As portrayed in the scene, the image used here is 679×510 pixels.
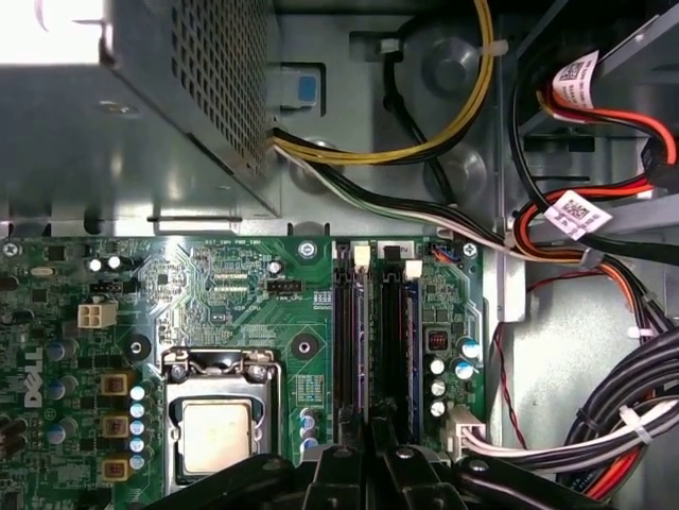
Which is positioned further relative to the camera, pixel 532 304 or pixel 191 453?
pixel 532 304

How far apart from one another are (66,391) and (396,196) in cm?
17.2

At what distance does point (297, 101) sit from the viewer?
7.82 inches

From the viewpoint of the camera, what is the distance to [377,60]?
7.88 inches

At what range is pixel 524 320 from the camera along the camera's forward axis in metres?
0.203

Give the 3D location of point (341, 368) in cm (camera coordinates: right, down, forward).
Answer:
(0.1, 4.5, 17.3)

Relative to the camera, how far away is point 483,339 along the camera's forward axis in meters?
0.192

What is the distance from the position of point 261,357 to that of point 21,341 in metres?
0.108

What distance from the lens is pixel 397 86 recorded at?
0.656ft

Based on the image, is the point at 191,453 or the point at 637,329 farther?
the point at 191,453

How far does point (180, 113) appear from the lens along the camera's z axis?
7.0 cm

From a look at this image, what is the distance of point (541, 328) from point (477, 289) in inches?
1.73

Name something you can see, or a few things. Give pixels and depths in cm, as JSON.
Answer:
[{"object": "bare processor socket", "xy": [218, 430], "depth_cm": 18.0}, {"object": "grey power supply", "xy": [128, 118], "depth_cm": 6.5}]

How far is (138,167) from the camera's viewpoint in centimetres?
9.8

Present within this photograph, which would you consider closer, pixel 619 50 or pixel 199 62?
pixel 199 62

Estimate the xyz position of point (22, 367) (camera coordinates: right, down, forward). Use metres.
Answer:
(-0.141, 0.048, 0.185)

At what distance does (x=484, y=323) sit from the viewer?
19.4cm

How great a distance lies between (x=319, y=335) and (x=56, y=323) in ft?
0.387
